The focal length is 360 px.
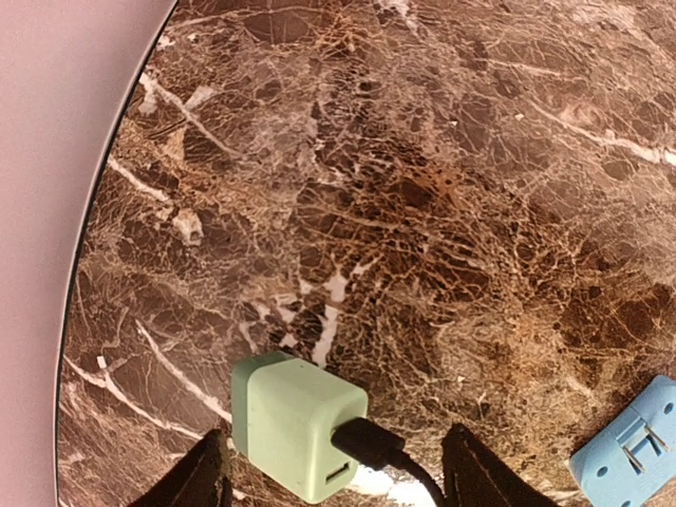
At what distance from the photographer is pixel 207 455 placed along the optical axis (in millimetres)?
76

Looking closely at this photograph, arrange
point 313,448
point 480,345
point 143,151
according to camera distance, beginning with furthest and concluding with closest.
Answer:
point 143,151 > point 480,345 > point 313,448

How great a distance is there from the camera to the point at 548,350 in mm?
122

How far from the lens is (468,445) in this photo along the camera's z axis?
0.076 metres

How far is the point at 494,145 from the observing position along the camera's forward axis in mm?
120

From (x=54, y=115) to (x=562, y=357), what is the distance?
0.247 metres

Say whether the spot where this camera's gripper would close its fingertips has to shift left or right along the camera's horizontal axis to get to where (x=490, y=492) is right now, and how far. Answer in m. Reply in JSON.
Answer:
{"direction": "right", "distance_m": 0.032}

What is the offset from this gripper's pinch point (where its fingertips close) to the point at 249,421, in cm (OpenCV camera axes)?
(-3.0, 0.5, 2.4)

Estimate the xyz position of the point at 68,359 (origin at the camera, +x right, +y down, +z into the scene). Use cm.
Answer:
(-15.4, 6.2, 16.9)

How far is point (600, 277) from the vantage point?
0.115 meters

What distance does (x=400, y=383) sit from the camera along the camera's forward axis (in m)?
0.134

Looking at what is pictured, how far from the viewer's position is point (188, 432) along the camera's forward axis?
155 millimetres

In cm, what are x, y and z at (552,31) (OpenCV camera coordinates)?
(9.3, -9.2, 11.0)

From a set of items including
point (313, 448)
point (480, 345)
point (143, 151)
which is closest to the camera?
point (313, 448)

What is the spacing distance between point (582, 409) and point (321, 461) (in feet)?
0.370

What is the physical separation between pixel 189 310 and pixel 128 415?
81 millimetres

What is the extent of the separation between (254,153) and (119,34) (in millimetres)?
99

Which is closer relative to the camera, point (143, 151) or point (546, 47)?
point (546, 47)

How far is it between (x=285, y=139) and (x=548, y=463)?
0.593ft

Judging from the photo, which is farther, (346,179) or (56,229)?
(56,229)

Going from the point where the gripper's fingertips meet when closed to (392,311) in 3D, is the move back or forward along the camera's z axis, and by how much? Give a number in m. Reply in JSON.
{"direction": "forward", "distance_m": 0.040}

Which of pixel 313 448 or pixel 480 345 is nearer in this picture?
pixel 313 448

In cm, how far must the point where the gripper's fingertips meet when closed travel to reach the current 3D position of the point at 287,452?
2.4

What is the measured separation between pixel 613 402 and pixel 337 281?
5.35 inches

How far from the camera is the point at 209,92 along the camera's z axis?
0.139 meters

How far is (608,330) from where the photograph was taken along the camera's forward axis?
0.380 ft

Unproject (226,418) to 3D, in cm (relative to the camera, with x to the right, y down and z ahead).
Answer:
(-4.7, 7.5, 15.0)
